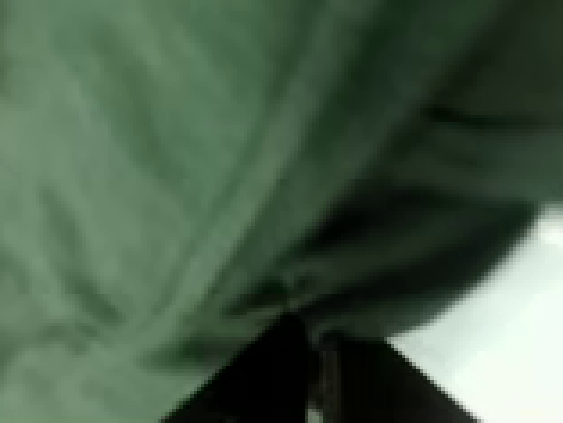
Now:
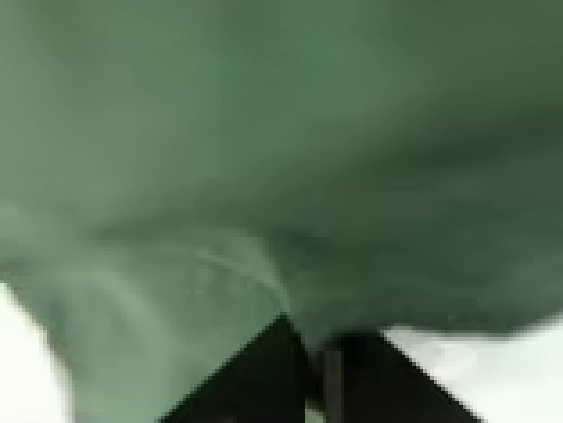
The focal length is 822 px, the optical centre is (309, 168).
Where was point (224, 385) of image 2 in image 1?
on the gripper
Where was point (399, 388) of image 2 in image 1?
on the gripper
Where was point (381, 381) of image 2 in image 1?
on the gripper
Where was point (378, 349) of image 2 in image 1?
on the gripper
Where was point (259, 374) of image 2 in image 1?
on the gripper
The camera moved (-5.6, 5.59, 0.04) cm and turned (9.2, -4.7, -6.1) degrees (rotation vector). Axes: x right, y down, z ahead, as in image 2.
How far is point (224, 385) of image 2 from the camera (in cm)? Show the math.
Same point in image 1: it moves with the camera, so can't triangulate
Estimated depth ≈ 14.5 cm
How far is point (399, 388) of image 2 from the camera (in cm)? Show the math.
Same point in image 1: it moves with the camera, so can't triangulate
Estimated depth ≈ 14.4 cm
